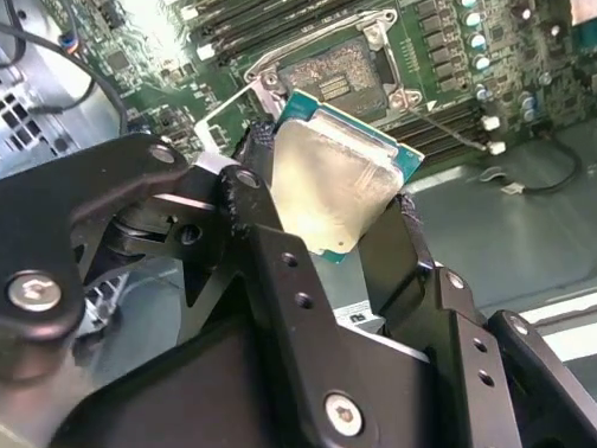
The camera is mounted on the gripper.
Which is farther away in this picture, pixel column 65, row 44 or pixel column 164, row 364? Pixel column 65, row 44
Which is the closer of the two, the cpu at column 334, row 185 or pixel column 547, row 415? Pixel column 547, row 415
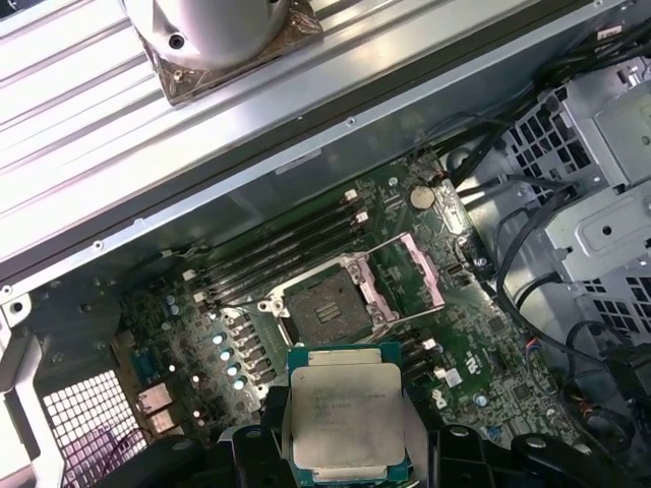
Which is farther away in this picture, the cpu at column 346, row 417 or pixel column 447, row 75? Pixel column 447, row 75
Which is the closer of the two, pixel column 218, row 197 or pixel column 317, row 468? Pixel column 317, row 468
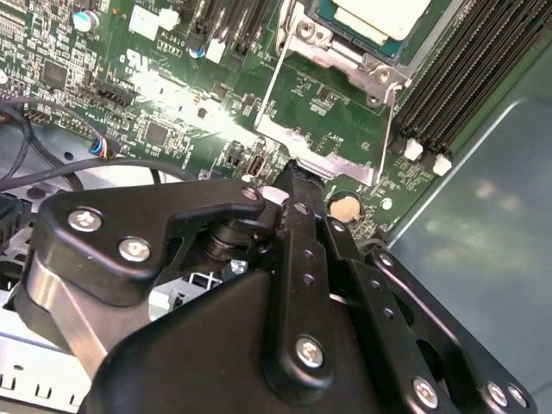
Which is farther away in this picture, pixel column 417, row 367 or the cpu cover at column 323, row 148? The cpu cover at column 323, row 148
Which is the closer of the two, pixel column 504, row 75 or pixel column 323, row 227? Pixel column 323, row 227
